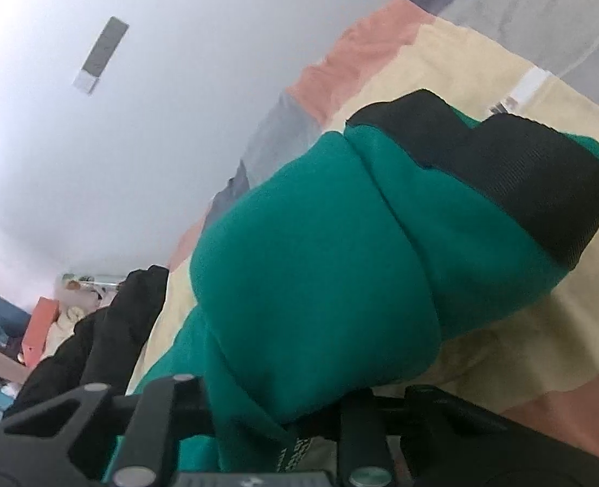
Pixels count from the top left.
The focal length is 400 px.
Looking through the camera, the spot at 376,2 is about 4.6ft away.
Of the spot at 394,77 and the spot at 246,21, the one sitting further away is the spot at 246,21.
The image puts the spot at 4,115 at a depth of 4.6ft.
Measured from the camera, the spot at 237,152 is 5.6ft away.
